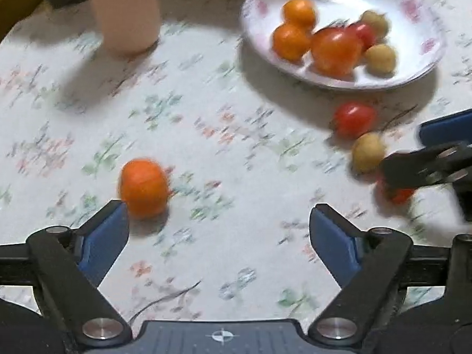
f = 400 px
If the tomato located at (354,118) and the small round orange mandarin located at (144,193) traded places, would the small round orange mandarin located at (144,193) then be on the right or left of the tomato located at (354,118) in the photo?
right
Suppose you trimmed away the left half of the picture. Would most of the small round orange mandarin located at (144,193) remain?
no
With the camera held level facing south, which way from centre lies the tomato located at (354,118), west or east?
west
